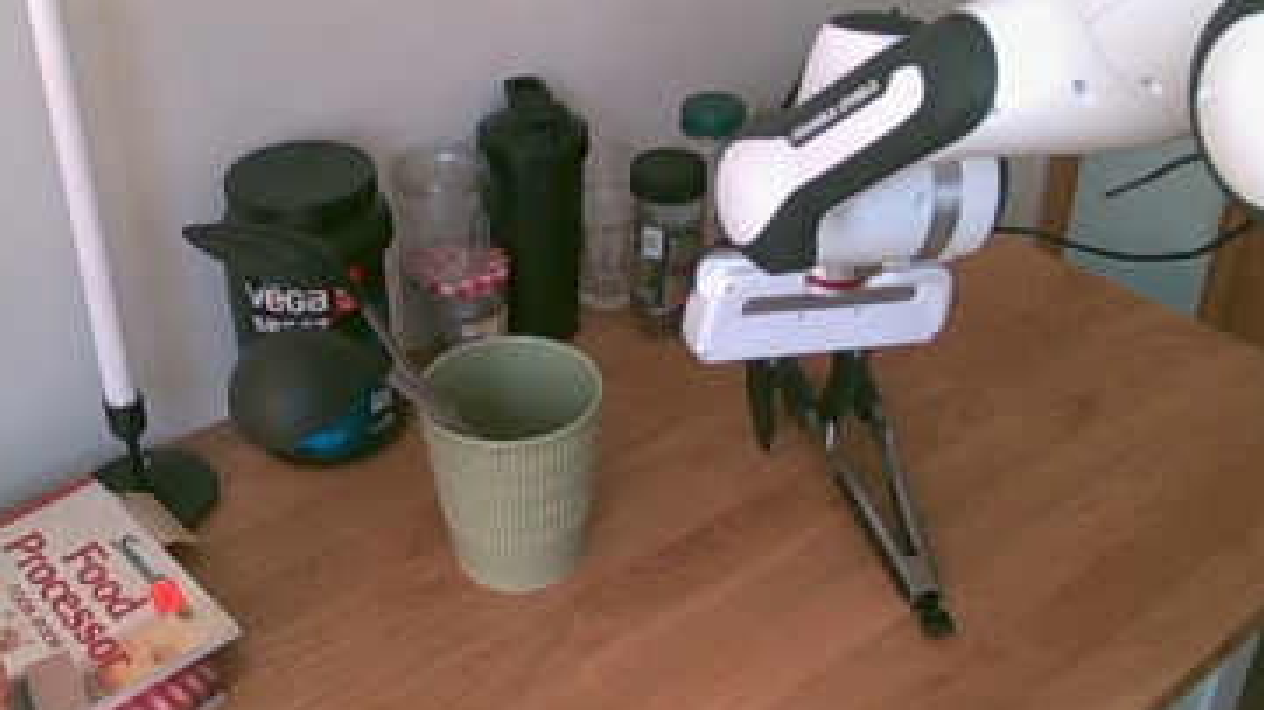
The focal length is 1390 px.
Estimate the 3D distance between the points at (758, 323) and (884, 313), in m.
0.099
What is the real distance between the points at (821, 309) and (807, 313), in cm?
1.1
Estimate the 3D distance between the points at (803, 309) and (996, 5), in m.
0.365
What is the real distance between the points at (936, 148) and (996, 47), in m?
0.060
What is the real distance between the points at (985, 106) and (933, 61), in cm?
3.4
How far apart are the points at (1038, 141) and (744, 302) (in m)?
0.339
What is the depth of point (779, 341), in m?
0.999
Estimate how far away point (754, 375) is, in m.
1.022
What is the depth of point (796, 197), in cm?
77.8
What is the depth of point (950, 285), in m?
1.004
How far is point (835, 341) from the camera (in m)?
1.012
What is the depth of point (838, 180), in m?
0.744
